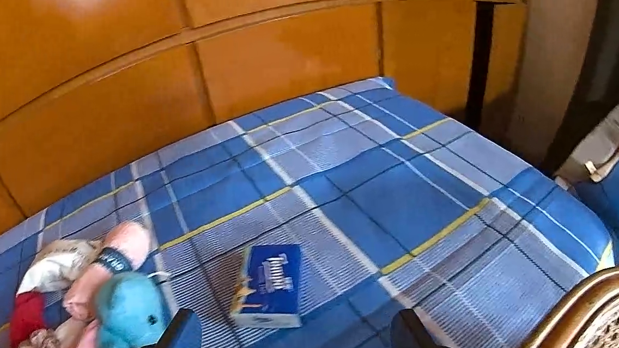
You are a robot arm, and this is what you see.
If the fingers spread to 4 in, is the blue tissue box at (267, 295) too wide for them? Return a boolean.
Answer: false
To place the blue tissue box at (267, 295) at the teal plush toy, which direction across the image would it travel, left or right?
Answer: left
